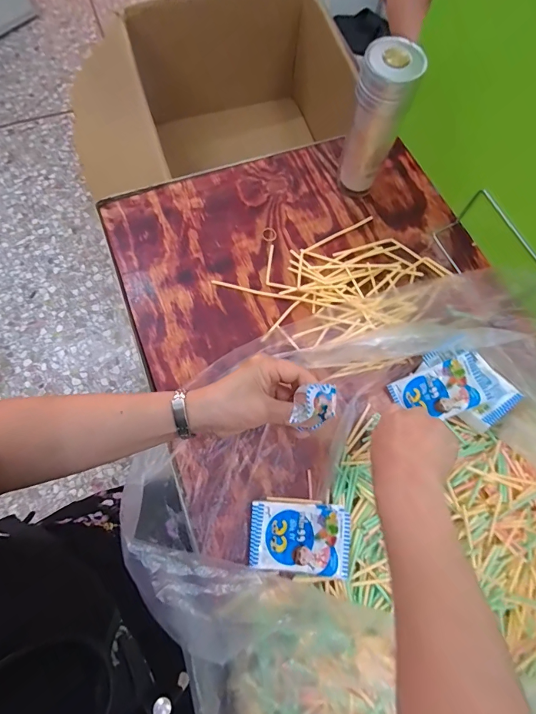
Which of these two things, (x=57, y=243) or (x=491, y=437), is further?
(x=57, y=243)

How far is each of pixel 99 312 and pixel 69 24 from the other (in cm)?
113.5

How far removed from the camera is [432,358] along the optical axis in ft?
1.564

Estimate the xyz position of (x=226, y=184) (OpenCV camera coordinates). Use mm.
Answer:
(-63, -263, 588)

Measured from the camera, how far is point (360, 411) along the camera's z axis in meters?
0.486

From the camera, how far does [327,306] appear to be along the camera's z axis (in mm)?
518

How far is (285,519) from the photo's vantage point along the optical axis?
0.439m

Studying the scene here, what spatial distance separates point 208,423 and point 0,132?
5.178 ft

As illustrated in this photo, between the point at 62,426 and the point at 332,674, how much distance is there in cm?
34.2

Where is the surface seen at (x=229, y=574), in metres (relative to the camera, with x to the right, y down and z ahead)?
(-0.035, 0.194, 0.342)

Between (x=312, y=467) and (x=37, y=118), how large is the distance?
1584mm

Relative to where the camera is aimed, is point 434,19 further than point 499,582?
Yes

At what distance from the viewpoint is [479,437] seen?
0.465m

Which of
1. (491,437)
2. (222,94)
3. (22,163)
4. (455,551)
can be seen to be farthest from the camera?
(22,163)

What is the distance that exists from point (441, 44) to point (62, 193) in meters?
1.244

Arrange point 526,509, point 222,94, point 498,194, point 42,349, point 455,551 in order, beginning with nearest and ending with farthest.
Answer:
point 455,551, point 526,509, point 498,194, point 222,94, point 42,349

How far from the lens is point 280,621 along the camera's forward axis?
0.395 meters

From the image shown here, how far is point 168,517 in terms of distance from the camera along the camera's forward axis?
18.81 inches

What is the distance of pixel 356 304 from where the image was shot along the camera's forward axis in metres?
0.512

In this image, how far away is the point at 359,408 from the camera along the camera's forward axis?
0.486m

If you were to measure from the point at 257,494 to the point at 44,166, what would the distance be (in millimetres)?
1412

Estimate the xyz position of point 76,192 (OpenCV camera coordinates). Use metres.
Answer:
(-0.640, -0.550, 1.290)

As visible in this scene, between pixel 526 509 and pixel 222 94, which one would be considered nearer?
pixel 526 509
